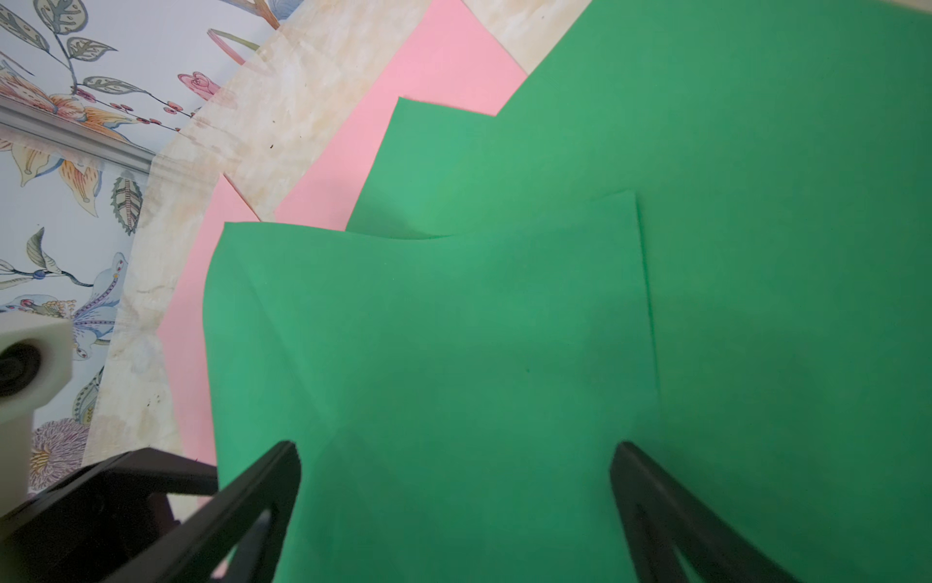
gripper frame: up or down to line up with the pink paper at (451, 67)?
up
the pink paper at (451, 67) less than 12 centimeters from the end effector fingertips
no
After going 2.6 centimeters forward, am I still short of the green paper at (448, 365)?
yes
